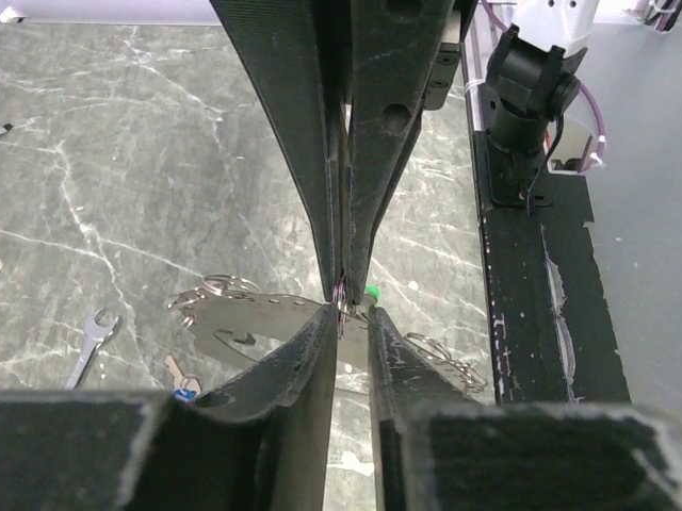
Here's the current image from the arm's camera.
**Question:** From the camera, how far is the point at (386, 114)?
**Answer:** 122 mm

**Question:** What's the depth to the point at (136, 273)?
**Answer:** 492 mm

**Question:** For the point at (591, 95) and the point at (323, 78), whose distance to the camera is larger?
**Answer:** the point at (591, 95)

